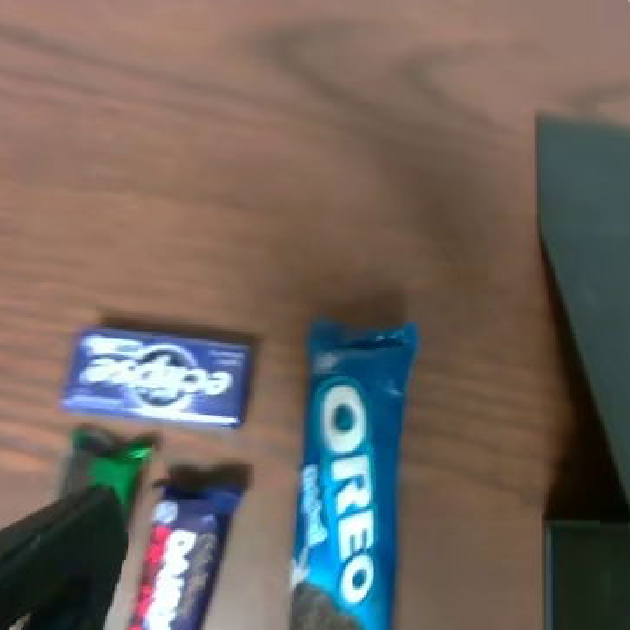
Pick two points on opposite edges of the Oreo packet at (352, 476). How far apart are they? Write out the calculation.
True span ≈ 4.0 cm
Edge pixels: (302, 473), (396, 480)
Apparent span = √((396 − 302)² + (480 − 473)²) = 94 px
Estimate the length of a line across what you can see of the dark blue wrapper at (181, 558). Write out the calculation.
True span ≈ 3.1 cm
Edge pixels: (147, 548), (217, 569)
Apparent span = √((217 − 147)² + (569 − 548)²) = 73 px
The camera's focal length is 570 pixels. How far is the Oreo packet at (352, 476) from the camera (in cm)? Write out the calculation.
Distance = focal length × true span / apparent span = 570 × 4.0 / 94 = 24.3 cm
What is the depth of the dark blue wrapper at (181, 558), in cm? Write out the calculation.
Distance = focal length × true span / apparent span = 570 × 3.1 / 73 = 24.2 cm
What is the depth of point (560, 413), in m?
0.300
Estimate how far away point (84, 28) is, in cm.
32.3
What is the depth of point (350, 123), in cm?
33.1
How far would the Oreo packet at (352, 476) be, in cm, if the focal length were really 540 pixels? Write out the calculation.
Distance = focal length × true span / apparent span = 540 × 4.0 / 94 = 23.0 cm
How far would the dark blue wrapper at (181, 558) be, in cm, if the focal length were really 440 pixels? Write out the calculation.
Distance = focal length × true span / apparent span = 440 × 3.1 / 73 = 18.7 cm
